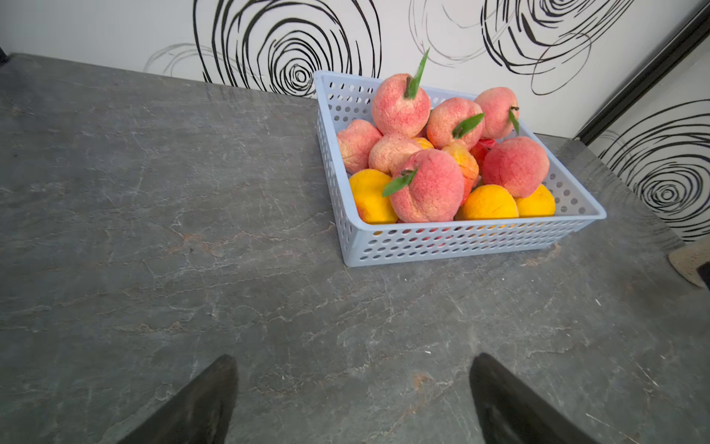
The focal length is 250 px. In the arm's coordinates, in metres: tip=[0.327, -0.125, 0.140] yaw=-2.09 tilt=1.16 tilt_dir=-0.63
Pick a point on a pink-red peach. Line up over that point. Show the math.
Pink-red peach: pixel (427, 201)
Where the gripper would land: (310, 402)
Gap right in the image ≈ 0.075 m
Gap up in the image ≈ 0.128 m
Image right, in the arm's axes = (cos(yaw), sin(yaw)) = (cos(-2.09), sin(-2.09)) = (-0.496, -0.868)
Image up, in the arm's axes = (-sin(yaw), cos(yaw)) = (0.868, -0.496)
Move = gap right × image right + gap up × image up = 0.075 × (-0.496, -0.868) + 0.128 × (0.868, -0.496) = (0.074, -0.129) m
Goal = tip + move = (0.327, -0.125) + (0.074, -0.129) = (0.401, -0.254) m
Length of the move = √(0.074² + (-0.129)²) = 0.149 m
Lined up to begin with (within 0.02 m)? 0.149 ≥ 0.02, so no
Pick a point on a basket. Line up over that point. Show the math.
Basket: pixel (393, 242)
Where the gripper would land: (310, 402)
Gap right in the image ≈ 0.062 m
Gap up in the image ≈ 0.119 m
Image right, in the arm's axes = (cos(yaw), sin(yaw)) = (cos(-2.09), sin(-2.09)) = (-0.496, -0.868)
Image up, in the arm's axes = (-sin(yaw), cos(yaw)) = (0.868, -0.496)
Move = gap right × image right + gap up × image up = 0.062 × (-0.496, -0.868) + 0.119 × (0.868, -0.496) = (0.073, -0.113) m
Goal = tip + move = (0.327, -0.125) + (0.073, -0.113) = (0.400, -0.238) m
Length of the move = √(0.073² + (-0.113)²) = 0.135 m
Lined up to begin with (within 0.02 m)? 0.135 ≥ 0.02, so no
